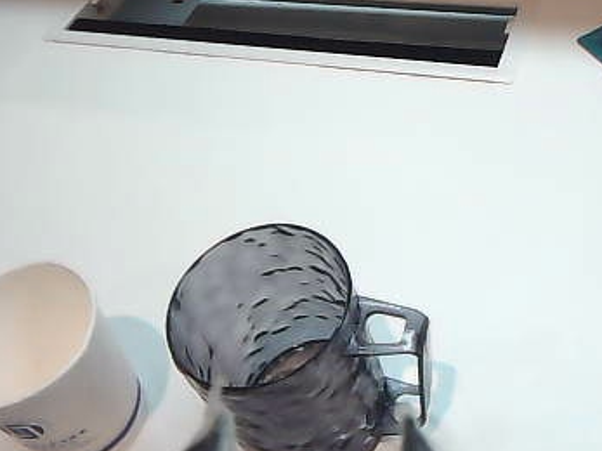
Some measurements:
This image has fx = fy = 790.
### Where's the dark mug at 280,349 relative to the claw, left or right?
Left.

### Going 320 mm along the direction the fingers point: short of the dark mug at 280,349 still? Answer yes or no.
No.

